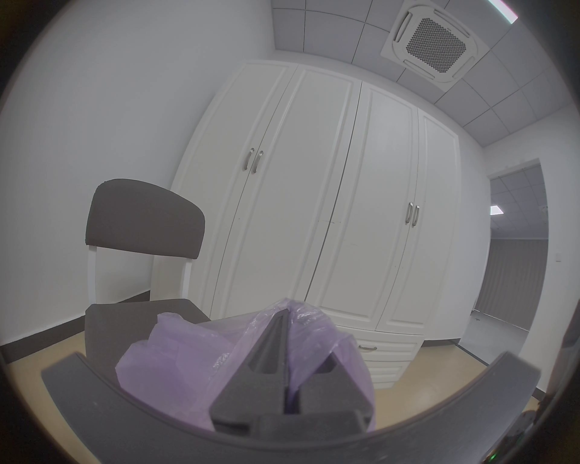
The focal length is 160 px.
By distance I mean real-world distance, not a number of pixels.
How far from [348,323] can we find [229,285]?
58.1 centimetres

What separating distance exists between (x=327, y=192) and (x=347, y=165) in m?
0.167

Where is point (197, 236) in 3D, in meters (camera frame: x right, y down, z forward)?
(-0.335, 0.015, 0.521)

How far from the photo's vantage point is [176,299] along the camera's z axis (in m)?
0.459

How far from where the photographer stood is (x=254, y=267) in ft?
2.152

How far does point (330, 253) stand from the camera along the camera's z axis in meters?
0.651

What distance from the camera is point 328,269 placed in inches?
25.62

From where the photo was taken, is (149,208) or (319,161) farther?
(319,161)

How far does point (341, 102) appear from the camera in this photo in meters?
0.657

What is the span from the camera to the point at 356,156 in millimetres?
653

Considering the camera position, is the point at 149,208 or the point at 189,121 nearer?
the point at 149,208

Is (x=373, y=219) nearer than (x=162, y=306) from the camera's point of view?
No

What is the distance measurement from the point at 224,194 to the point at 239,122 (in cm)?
38.2

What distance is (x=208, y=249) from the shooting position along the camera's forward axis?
2.168 feet

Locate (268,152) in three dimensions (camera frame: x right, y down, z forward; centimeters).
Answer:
(-9.5, -36.4, 66.0)

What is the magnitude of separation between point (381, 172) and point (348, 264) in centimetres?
45.8

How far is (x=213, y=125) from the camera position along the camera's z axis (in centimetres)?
66.8

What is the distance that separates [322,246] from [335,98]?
78.2 centimetres

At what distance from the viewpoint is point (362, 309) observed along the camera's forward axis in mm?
647

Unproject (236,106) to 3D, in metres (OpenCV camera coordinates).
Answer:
(-0.283, -0.669, 0.667)

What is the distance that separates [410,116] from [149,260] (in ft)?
5.967
